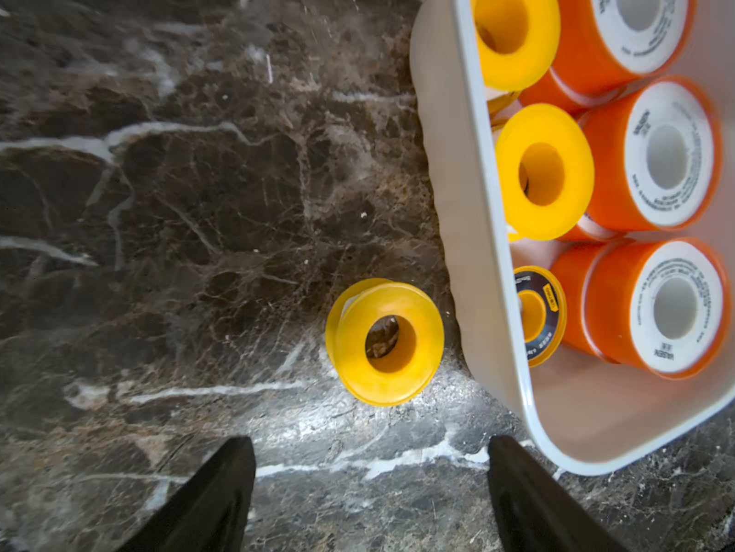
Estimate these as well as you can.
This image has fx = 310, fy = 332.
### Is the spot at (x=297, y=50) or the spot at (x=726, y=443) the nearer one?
spot at (x=297, y=50)

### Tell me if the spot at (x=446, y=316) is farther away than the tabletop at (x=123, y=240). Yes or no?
Yes

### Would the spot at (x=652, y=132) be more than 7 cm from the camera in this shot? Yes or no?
Yes

